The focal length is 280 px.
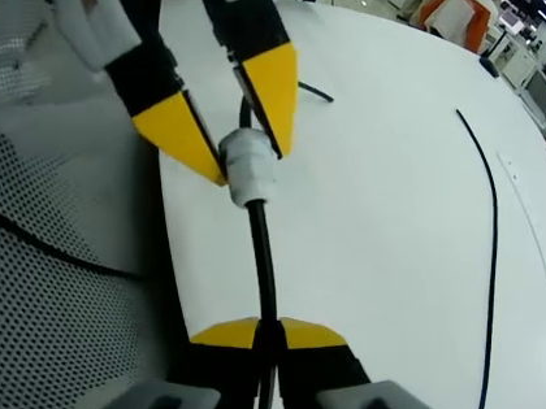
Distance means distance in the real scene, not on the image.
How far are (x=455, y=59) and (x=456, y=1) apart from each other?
2.214 meters

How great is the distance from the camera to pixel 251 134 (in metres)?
0.105

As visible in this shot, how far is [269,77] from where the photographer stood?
0.091 metres

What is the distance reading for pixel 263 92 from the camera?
0.095m

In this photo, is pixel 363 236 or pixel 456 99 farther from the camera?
pixel 456 99

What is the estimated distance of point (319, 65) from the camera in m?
0.357

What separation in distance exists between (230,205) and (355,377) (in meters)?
0.180

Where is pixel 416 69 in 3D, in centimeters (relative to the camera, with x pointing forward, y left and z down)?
(44.9, -28.8, -27.0)

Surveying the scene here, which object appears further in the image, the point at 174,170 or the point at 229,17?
the point at 174,170

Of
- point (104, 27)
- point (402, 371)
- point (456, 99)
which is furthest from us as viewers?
point (456, 99)

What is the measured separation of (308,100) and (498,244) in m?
0.333

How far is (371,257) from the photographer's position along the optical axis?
237 mm

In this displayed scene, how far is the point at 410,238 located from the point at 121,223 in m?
0.271

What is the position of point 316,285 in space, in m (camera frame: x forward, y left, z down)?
(0.215, -0.035, 0.066)

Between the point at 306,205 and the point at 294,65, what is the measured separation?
16.6 cm

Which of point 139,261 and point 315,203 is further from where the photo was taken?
point 315,203

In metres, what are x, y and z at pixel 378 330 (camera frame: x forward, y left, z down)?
(0.207, -0.091, 0.109)

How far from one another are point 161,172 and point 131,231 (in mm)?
59

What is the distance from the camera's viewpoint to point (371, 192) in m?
0.271

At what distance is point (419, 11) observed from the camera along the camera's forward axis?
2.182 metres

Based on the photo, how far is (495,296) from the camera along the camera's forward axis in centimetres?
25.1

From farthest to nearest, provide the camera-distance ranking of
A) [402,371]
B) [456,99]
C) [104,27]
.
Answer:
1. [456,99]
2. [402,371]
3. [104,27]

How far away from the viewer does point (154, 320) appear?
0.178 meters
